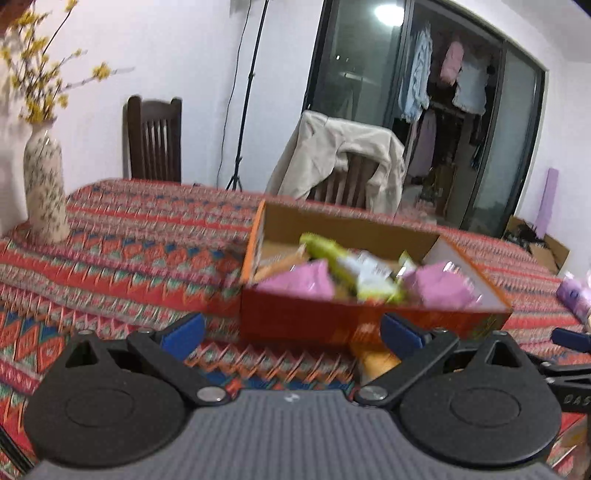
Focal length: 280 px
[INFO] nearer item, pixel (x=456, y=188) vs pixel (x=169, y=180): Pixel (x=169, y=180).
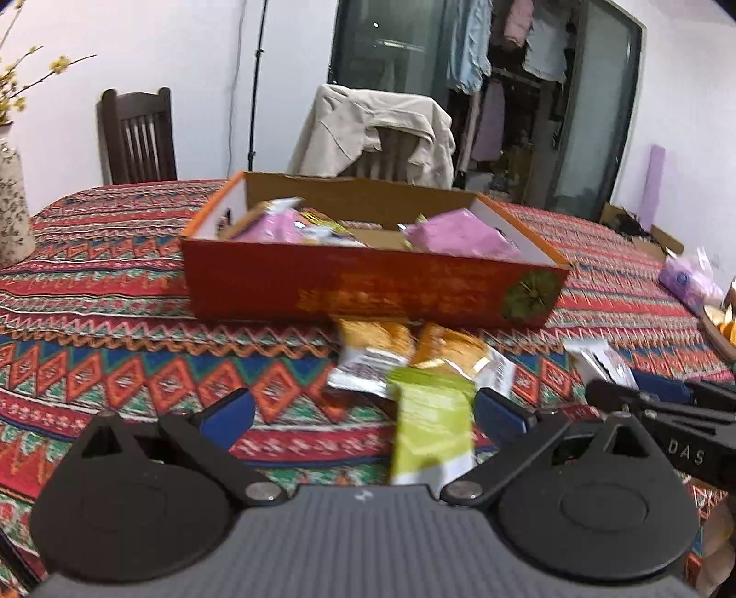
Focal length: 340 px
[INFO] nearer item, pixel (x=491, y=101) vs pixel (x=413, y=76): Pixel (x=413, y=76).
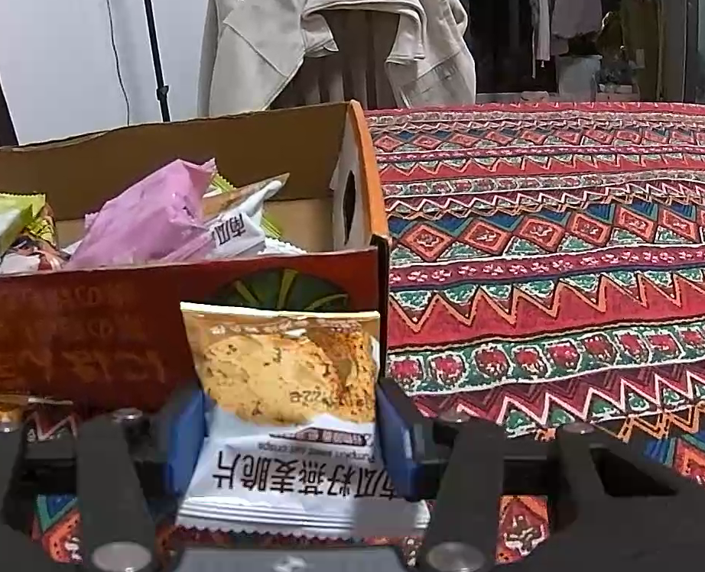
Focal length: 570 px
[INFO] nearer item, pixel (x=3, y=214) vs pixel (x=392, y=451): Pixel (x=392, y=451).
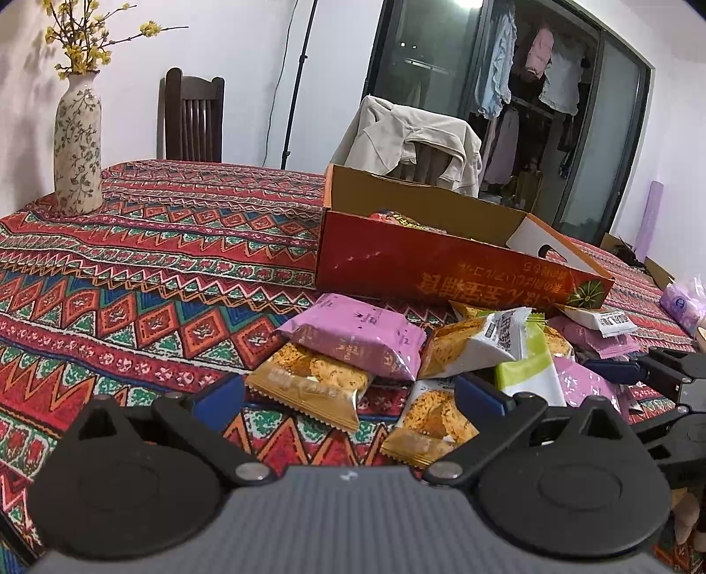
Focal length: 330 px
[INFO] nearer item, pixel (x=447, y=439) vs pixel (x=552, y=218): Pixel (x=447, y=439).
